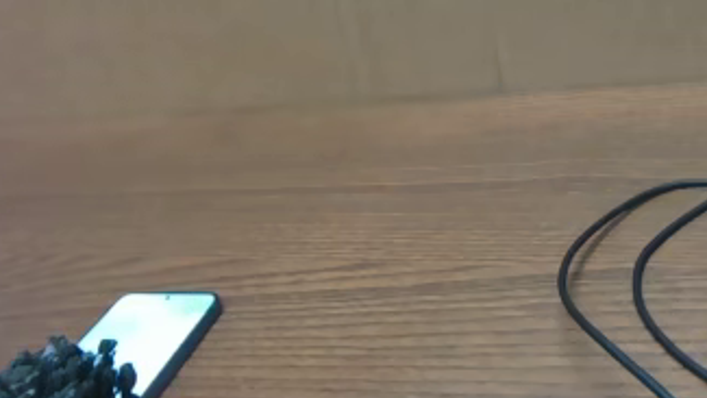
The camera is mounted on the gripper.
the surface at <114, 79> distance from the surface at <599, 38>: 52.9 centimeters.
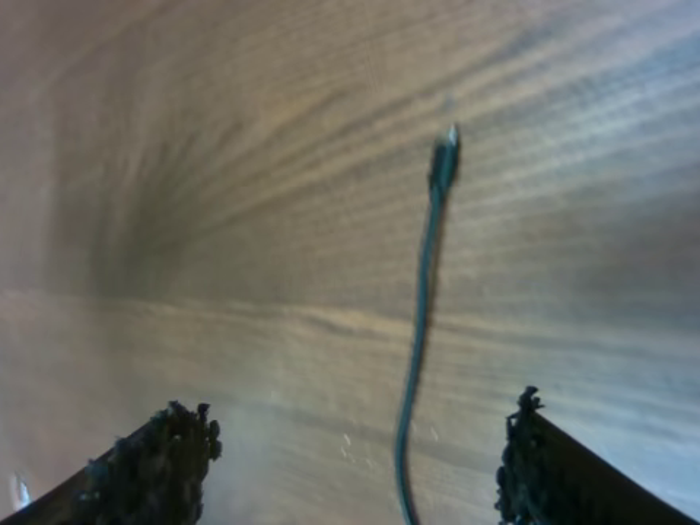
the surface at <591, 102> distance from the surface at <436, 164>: 6.7 centimeters.
